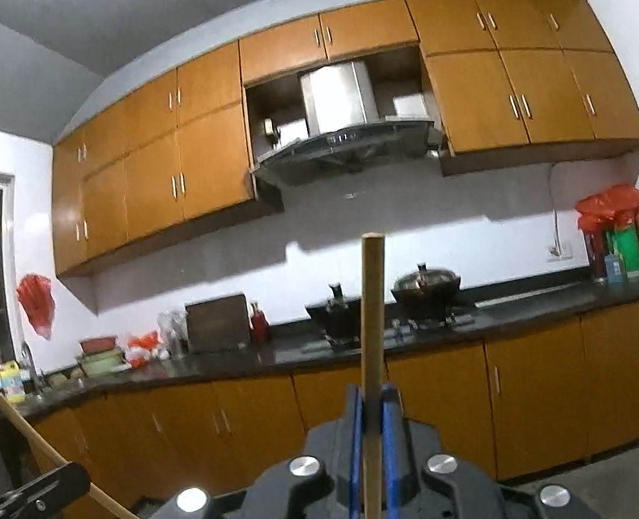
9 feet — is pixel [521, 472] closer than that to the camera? yes
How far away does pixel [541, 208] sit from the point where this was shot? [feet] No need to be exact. It's 6 feet away.
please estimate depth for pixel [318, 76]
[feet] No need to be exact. Around 6 feet.
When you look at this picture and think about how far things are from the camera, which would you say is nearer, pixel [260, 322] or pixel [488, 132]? pixel [488, 132]
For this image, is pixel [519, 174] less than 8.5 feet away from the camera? yes
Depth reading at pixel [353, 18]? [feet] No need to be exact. Close to 5 feet.
